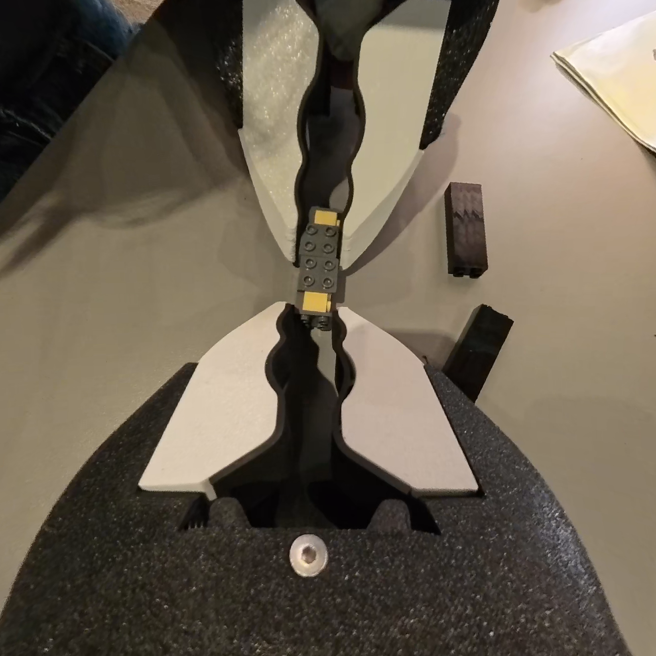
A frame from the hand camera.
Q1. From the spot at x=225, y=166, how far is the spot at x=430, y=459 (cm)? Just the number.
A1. 17

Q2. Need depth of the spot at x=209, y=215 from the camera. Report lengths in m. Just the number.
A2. 0.16

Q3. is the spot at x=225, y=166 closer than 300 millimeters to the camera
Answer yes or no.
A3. Yes

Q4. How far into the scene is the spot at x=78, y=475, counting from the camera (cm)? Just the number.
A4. 6

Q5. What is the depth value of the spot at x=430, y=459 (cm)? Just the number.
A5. 7

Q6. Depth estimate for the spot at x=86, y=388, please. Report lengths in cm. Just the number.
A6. 13

